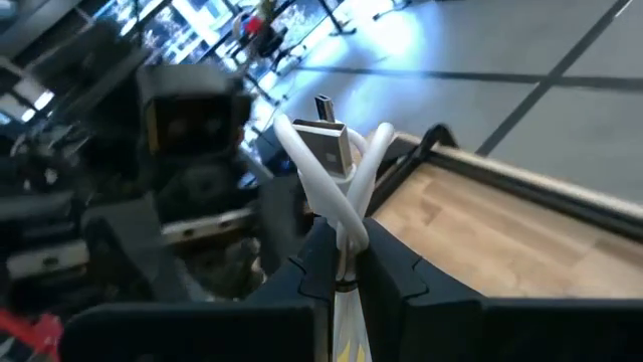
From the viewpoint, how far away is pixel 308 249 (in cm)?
8.0

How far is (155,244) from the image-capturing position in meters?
0.160

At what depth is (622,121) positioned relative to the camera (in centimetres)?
150.2

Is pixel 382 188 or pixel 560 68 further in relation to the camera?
pixel 560 68

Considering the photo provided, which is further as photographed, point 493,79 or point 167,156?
point 493,79

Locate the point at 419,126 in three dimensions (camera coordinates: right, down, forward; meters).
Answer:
(0.763, -0.429, 2.512)

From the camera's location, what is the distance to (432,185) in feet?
1.807

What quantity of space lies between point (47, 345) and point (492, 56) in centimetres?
294.5

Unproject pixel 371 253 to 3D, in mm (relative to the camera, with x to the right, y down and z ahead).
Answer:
(13, 18, 82)

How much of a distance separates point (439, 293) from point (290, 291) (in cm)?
2.8

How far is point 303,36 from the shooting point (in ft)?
15.595

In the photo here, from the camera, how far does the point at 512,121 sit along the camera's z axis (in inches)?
76.23

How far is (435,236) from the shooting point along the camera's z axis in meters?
0.478

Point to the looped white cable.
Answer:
[337, 175]

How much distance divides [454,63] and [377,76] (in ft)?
3.195

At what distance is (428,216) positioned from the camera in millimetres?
512

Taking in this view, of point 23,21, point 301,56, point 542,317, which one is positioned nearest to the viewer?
point 542,317

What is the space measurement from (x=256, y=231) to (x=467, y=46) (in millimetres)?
3223
